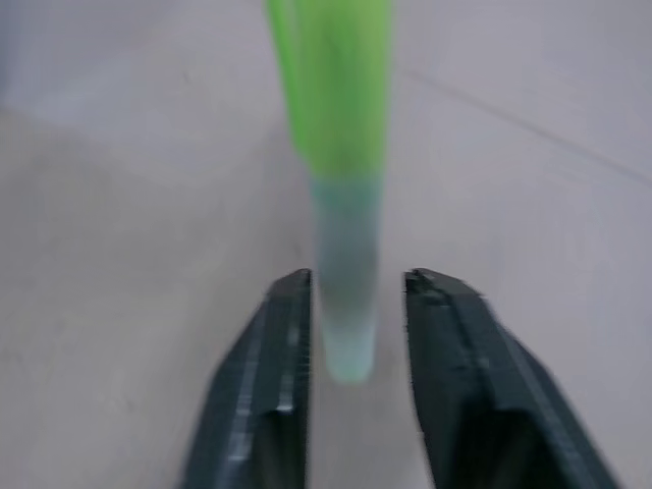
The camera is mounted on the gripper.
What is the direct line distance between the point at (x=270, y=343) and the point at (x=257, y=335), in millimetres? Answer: I'd say 3 millimetres.
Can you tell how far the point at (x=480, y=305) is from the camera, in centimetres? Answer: That's 7.3 centimetres.
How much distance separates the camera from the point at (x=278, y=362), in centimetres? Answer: Looks like 6.5 centimetres.
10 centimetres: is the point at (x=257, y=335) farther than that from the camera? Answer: no
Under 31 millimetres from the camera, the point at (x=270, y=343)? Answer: no
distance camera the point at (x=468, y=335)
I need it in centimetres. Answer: 6.6 centimetres from the camera.
